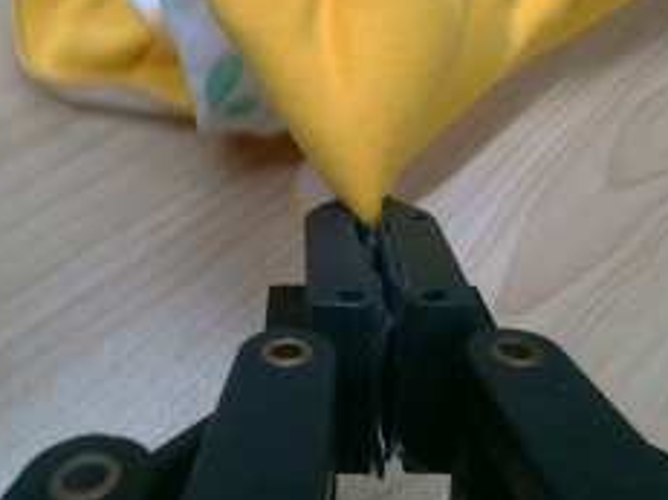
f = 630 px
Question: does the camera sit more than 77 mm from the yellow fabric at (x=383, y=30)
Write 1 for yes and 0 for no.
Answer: 1

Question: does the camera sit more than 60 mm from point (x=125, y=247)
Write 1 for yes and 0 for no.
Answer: 1

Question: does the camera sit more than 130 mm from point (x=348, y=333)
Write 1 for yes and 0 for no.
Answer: 0

